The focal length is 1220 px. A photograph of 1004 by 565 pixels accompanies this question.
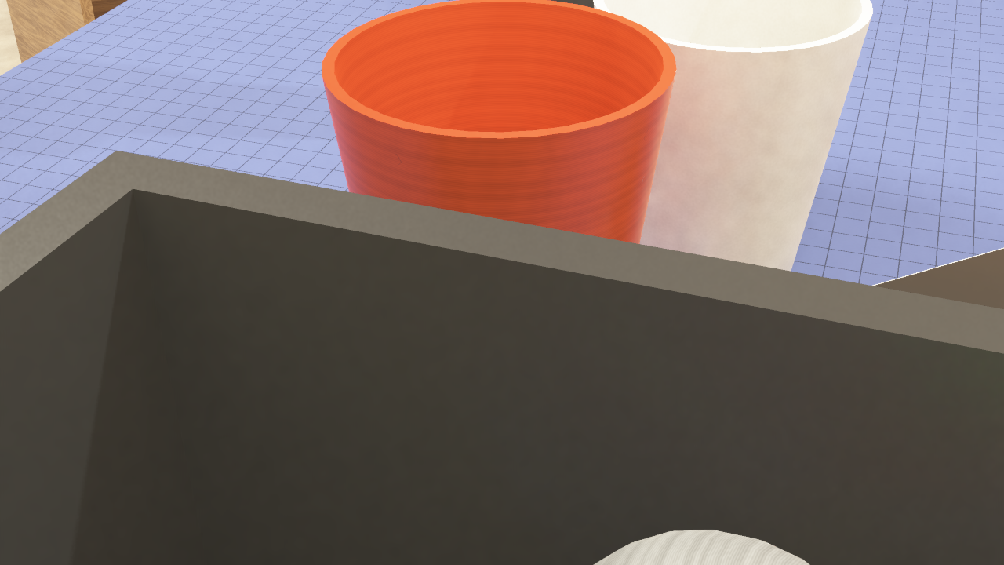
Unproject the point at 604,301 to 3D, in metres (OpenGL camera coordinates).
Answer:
(0.015, -0.003, -0.182)

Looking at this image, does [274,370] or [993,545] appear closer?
[993,545]

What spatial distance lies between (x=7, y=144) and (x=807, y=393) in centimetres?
39.9

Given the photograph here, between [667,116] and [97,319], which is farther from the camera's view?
[667,116]

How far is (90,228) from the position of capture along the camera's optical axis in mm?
195

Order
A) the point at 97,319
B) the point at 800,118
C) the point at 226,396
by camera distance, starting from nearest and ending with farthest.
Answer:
the point at 97,319
the point at 226,396
the point at 800,118

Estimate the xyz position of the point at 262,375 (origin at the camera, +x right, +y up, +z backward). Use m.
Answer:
(-0.043, -0.017, -0.216)

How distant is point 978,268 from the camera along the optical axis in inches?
15.28

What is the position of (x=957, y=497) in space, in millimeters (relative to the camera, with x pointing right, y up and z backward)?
(66, -31, -178)

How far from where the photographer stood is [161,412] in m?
0.225

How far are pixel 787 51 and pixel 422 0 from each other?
0.323m

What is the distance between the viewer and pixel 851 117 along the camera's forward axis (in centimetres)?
50.1

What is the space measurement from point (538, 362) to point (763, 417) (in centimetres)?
3.6

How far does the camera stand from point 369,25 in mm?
314

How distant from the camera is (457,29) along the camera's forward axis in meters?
0.329

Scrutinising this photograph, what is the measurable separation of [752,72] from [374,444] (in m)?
0.172

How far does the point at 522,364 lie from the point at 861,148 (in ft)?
1.056

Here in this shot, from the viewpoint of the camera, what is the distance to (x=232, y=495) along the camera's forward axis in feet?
0.778

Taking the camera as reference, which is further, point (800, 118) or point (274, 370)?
point (800, 118)

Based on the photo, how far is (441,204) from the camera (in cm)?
27.2

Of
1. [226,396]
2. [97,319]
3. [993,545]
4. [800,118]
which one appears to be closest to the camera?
[993,545]

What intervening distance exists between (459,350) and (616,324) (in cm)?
2.8

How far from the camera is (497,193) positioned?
268mm
